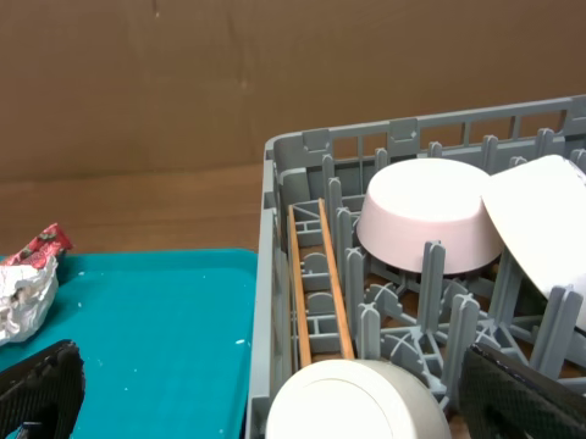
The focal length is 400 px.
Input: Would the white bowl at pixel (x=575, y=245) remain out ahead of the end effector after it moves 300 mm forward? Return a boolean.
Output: False
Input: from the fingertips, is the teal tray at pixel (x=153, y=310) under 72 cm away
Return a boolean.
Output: True
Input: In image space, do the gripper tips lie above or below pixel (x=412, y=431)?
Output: Above
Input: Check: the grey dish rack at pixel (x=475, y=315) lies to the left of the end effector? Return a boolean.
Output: False
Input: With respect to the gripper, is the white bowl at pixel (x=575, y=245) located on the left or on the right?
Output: Right
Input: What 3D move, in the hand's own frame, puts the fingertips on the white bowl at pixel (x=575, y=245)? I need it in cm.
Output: 16.7 cm right, then 3.2 cm down, then 12.0 cm forward
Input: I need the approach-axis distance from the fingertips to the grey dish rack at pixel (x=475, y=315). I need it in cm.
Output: Approx. 9.7 cm
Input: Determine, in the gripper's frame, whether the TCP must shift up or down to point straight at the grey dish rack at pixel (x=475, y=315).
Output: Down
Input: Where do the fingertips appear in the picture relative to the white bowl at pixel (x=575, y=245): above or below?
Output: Below
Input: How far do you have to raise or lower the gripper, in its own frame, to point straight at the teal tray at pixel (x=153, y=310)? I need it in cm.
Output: 16.0 cm down
